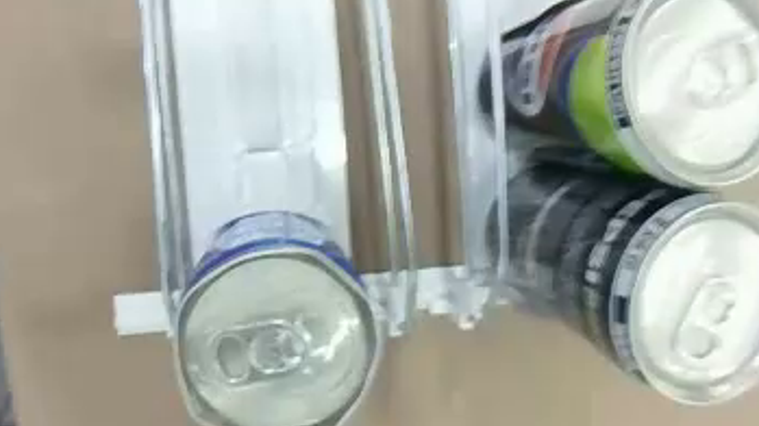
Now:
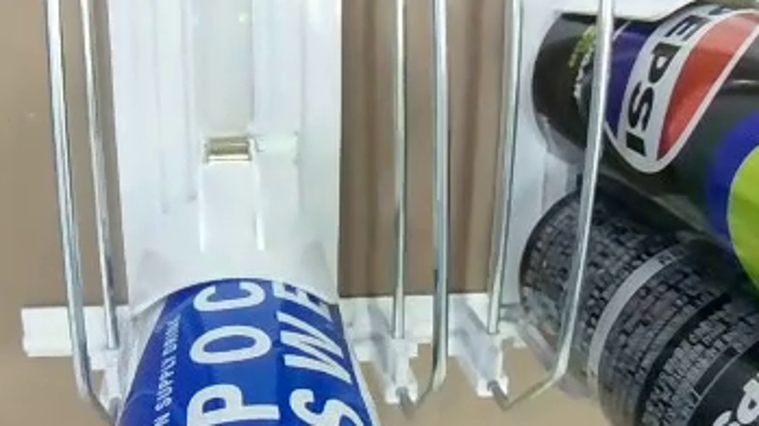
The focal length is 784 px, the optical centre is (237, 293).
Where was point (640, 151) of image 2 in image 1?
[529, 102]
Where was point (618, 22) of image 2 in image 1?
[520, 36]
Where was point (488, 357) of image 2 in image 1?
[470, 307]
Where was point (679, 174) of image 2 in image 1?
[547, 105]
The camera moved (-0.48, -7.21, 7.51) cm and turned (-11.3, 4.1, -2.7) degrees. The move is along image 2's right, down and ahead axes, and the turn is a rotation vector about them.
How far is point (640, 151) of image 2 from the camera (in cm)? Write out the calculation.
In image 1: (529, 102)
Lens distortion: too large to triangulate
Depth ≈ 15.0 cm
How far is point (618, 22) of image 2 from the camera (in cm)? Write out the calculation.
In image 1: (520, 36)
Lens distortion: too large to triangulate
Depth ≈ 17.2 cm
